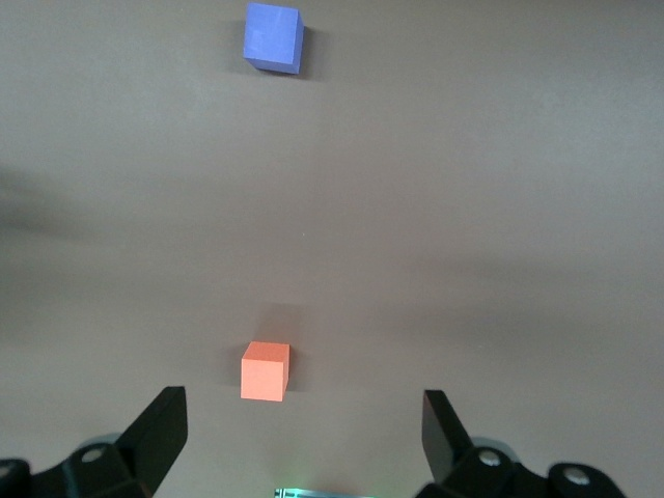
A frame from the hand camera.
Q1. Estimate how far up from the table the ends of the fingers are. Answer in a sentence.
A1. The drop is 42.2 cm.

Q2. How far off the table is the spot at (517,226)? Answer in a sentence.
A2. It's 0.0 cm up.

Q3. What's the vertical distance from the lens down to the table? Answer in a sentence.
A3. The camera is at 56.7 cm.

